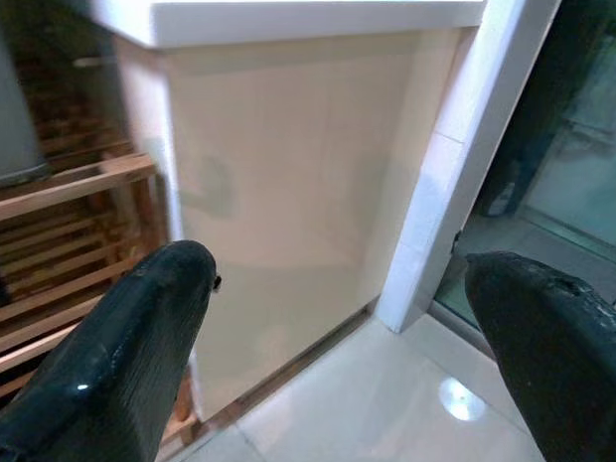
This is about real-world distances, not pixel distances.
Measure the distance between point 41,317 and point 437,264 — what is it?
77.2cm

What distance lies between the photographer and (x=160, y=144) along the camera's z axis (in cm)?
41.7

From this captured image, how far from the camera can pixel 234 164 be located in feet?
1.53

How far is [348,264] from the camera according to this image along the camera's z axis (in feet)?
2.67

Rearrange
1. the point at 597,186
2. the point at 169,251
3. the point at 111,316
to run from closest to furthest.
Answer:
the point at 111,316
the point at 169,251
the point at 597,186

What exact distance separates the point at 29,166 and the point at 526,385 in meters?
0.42

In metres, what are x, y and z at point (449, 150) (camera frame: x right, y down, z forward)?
(0.271, -0.154, 0.767)

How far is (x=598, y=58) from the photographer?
0.85m

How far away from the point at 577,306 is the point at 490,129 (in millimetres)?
750

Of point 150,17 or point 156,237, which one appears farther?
point 156,237

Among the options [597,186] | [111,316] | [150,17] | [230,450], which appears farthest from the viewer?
[597,186]

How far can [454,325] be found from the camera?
3.502 feet

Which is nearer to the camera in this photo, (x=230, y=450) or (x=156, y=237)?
(x=156, y=237)

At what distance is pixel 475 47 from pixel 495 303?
70.2 centimetres

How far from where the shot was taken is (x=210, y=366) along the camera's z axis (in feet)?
2.20

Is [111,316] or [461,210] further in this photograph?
[461,210]

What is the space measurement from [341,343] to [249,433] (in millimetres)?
302

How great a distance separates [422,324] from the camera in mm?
1083

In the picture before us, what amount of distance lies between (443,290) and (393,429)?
378 millimetres

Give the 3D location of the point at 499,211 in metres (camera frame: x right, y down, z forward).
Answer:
(0.544, -0.057, 1.140)

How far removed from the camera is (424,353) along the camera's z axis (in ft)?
3.33

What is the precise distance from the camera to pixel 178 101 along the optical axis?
0.38m

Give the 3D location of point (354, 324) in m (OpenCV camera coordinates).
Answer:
(0.120, 0.242, 1.050)
